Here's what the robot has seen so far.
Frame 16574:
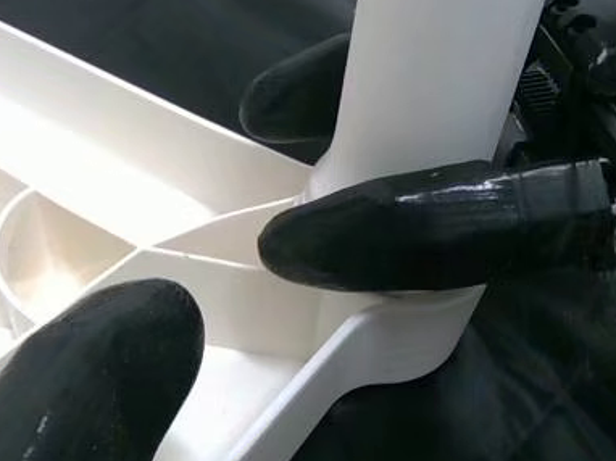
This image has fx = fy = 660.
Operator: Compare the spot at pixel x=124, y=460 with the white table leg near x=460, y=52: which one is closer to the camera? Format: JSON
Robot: {"answer": "spot at pixel x=124, y=460"}
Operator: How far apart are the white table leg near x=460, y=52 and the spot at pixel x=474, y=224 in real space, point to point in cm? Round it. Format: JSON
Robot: {"answer_cm": 3}
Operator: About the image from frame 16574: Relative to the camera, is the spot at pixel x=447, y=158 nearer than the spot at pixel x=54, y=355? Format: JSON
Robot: {"answer": false}
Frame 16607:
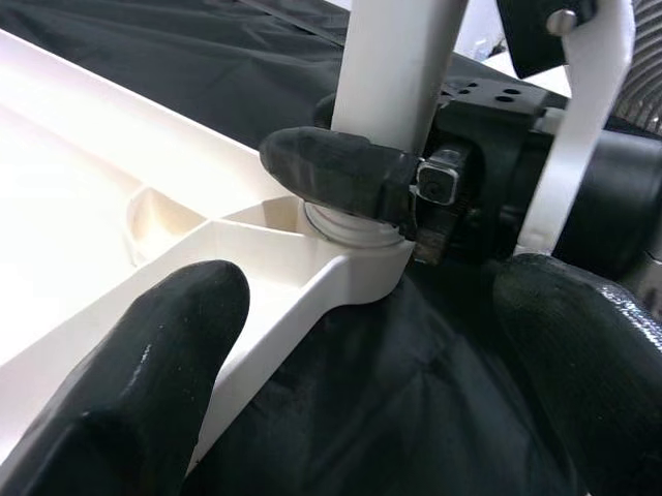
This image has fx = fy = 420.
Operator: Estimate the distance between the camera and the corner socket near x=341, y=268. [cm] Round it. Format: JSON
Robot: {"answer_cm": 18}
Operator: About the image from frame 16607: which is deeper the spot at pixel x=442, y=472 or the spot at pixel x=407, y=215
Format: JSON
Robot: {"answer": "spot at pixel x=442, y=472"}
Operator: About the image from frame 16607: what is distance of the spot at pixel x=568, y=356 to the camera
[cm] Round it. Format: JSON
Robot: {"answer_cm": 7}
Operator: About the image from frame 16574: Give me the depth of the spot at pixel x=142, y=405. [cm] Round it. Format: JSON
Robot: {"answer_cm": 8}
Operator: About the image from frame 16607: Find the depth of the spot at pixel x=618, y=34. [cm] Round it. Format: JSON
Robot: {"answer_cm": 9}
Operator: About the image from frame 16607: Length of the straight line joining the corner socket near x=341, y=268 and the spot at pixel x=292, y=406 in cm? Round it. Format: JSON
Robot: {"answer_cm": 6}
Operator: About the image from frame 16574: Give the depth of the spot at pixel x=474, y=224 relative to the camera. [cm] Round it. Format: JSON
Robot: {"answer_cm": 12}
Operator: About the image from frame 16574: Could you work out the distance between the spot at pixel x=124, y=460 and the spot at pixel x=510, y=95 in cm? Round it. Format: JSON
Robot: {"answer_cm": 10}
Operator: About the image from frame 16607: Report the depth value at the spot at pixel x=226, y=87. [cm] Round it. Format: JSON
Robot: {"answer_cm": 35}
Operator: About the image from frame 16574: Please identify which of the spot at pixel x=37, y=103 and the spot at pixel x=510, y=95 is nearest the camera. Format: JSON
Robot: {"answer": "spot at pixel x=510, y=95"}
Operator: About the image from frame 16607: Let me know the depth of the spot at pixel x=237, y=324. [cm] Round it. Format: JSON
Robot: {"answer_cm": 10}
